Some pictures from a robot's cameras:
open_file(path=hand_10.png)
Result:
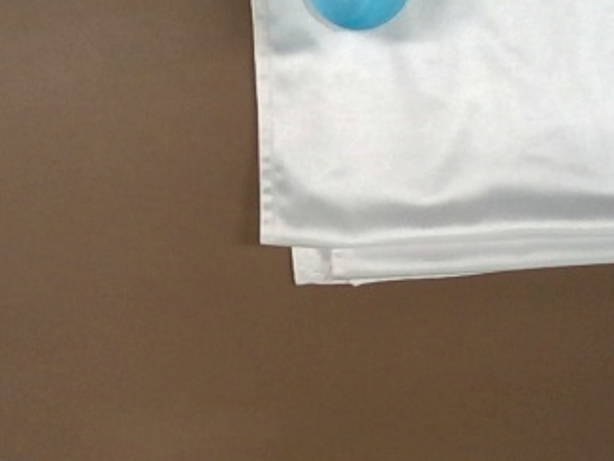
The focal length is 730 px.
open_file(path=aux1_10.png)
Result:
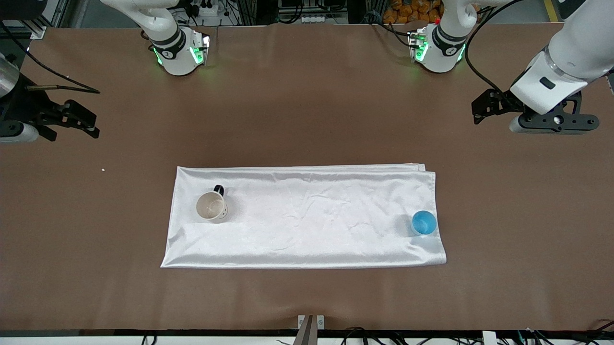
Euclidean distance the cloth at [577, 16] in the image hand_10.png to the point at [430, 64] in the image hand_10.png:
11.5 centimetres
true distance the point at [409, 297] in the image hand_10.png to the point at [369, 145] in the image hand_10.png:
12.9 centimetres
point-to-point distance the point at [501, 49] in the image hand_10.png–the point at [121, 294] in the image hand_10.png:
35.7 centimetres
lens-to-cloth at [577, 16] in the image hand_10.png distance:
55.3 centimetres
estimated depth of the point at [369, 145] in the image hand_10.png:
56.8 centimetres
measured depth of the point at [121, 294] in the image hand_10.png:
59.5 centimetres
